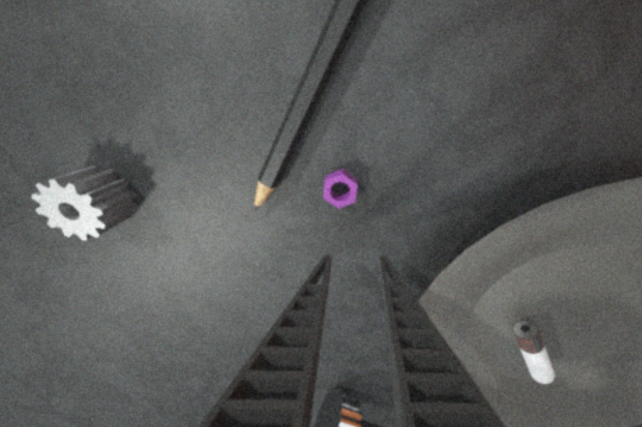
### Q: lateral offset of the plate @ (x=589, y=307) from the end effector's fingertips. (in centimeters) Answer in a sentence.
Measured sideways from the fingers, the position of the plate @ (x=589, y=307) is 15 cm right.

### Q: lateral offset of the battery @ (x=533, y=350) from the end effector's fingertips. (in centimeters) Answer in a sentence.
Measured sideways from the fingers, the position of the battery @ (x=533, y=350) is 11 cm right.

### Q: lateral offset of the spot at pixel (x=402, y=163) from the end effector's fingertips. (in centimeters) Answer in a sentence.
Measured sideways from the fingers, the position of the spot at pixel (x=402, y=163) is 2 cm right.

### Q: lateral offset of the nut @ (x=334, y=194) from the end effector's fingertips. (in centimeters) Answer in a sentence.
Measured sideways from the fingers, the position of the nut @ (x=334, y=194) is 1 cm left.

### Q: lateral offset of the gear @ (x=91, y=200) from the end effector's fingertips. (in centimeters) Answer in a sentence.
Measured sideways from the fingers, the position of the gear @ (x=91, y=200) is 12 cm left.

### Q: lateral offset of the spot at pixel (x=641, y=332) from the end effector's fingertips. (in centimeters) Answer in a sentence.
Measured sideways from the fingers, the position of the spot at pixel (x=641, y=332) is 19 cm right.

